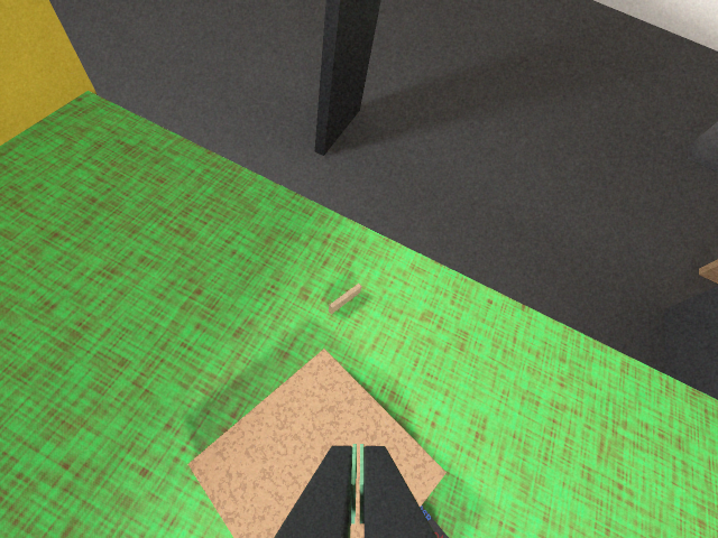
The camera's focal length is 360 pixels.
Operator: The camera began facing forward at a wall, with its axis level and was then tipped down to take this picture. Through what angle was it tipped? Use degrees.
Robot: roughly 59°
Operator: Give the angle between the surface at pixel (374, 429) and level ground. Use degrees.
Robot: roughly 11°
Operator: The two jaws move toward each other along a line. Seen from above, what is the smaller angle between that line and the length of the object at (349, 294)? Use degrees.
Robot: roughly 42°
